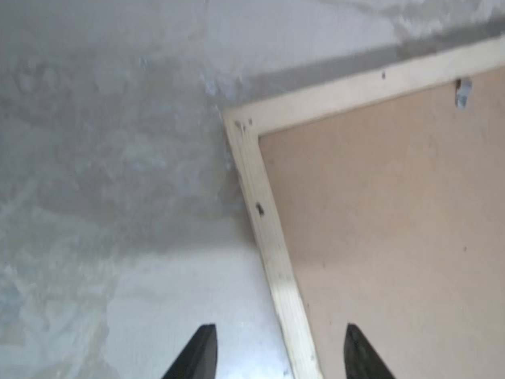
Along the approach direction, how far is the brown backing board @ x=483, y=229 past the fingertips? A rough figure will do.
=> 8 cm
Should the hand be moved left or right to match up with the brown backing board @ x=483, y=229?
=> right
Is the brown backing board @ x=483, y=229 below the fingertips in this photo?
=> no
